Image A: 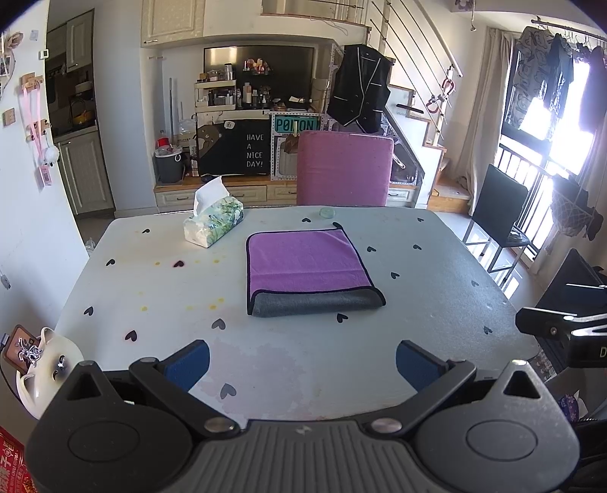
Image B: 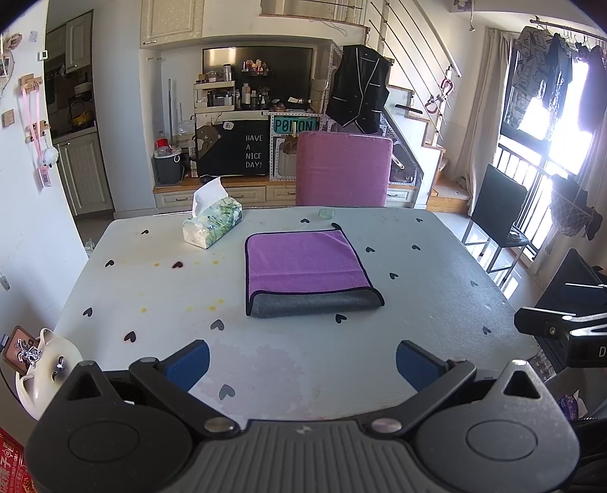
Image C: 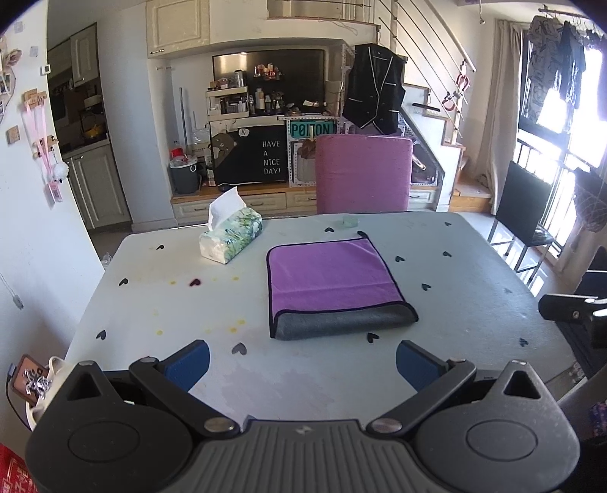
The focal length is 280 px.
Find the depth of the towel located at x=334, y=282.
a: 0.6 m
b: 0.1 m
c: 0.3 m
a: 0.6 m
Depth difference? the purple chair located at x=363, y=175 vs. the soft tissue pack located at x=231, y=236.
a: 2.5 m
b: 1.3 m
b: 1.3 m
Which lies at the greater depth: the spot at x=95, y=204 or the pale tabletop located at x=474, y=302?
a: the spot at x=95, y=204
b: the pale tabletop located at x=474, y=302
a: the spot at x=95, y=204
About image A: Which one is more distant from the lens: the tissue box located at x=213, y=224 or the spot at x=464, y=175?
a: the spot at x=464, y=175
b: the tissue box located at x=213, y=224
a: the spot at x=464, y=175
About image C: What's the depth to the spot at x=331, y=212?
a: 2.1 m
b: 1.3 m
a: 2.1 m
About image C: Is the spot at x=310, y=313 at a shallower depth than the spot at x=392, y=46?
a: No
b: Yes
b: Yes
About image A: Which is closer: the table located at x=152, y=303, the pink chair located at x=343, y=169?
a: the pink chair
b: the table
b: the table
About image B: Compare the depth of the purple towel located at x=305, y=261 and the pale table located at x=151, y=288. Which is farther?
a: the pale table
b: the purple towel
b: the purple towel
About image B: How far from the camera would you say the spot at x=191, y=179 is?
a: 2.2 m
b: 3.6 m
a: 2.2 m
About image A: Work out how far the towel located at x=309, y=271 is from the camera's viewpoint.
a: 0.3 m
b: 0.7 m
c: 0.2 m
b: 0.7 m
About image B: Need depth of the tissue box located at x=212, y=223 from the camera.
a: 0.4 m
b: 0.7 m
b: 0.7 m
